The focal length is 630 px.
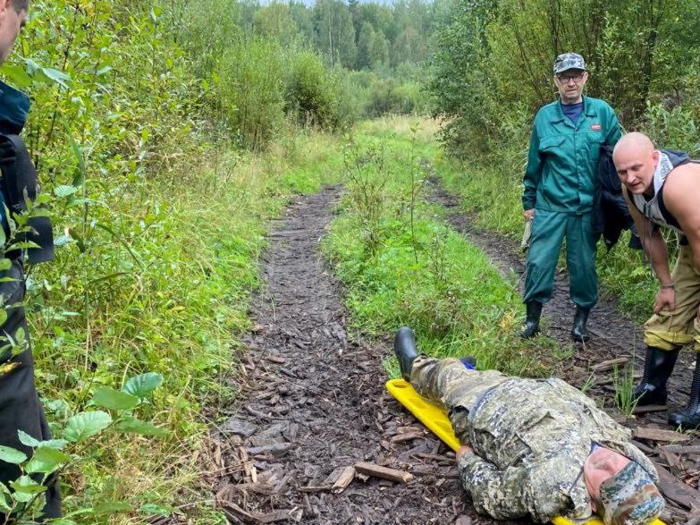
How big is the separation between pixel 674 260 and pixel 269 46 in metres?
10.9

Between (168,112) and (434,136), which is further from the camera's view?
(434,136)

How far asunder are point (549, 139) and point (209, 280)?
3.31 m

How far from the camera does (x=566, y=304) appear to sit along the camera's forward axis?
20.3 feet

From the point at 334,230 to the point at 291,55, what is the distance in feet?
38.6

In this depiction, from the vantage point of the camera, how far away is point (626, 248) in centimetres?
661

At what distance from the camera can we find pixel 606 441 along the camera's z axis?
3.05 m

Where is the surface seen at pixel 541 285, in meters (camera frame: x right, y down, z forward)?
(1.60, 0.19, 5.17)

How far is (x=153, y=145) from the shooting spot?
22.7 feet

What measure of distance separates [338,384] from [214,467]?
133 cm

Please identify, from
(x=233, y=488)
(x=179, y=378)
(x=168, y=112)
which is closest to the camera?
(x=233, y=488)

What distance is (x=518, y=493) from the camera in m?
2.99

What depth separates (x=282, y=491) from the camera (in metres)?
3.48

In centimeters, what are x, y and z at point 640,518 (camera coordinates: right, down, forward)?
(131, 115, 273)

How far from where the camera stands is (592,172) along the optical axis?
16.7 feet

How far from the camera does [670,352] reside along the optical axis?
4094 mm

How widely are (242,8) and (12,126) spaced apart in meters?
16.7

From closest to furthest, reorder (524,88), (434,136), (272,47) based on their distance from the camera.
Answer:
1. (524,88)
2. (272,47)
3. (434,136)

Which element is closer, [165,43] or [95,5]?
[95,5]

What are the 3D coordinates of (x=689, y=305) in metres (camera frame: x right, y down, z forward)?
(2.24, 0.28, 3.99)

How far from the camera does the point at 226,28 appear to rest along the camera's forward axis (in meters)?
12.9

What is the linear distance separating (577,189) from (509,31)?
5.38 m

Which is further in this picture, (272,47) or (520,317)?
(272,47)
